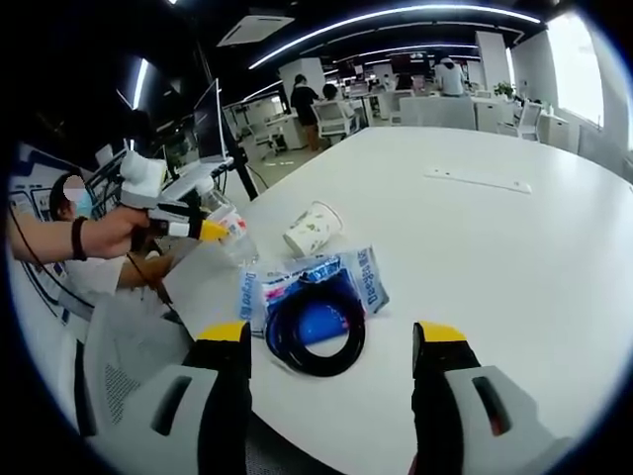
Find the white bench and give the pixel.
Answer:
(513, 246)

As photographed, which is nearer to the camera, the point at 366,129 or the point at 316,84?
the point at 366,129

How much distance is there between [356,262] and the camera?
292 mm

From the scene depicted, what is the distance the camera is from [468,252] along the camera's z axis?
0.844ft

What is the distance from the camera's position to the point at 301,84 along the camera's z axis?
2.902 m

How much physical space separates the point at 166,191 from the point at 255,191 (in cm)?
34.5

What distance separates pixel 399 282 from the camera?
0.258m

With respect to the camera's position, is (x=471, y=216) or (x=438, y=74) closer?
(x=471, y=216)

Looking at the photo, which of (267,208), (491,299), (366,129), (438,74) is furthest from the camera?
(438,74)

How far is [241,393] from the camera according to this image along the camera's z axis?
0.203 feet

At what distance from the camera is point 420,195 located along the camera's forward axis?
1.332 feet

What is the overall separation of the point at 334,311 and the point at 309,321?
0.032 m

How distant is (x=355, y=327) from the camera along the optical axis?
0.214 metres

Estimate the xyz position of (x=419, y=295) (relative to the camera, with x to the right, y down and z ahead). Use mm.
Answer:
(118, 80, 234)

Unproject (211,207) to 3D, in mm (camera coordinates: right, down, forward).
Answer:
(-176, -37, 288)

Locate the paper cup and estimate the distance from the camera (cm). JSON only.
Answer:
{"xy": [313, 229], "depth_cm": 32.0}

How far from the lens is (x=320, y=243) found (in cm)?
33.1

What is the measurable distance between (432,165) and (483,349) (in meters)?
0.487

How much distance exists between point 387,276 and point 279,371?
0.608 ft
